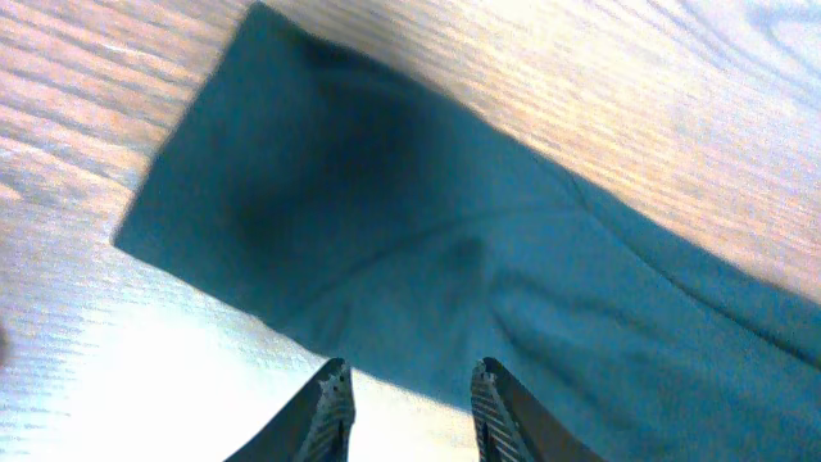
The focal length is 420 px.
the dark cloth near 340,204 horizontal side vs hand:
left
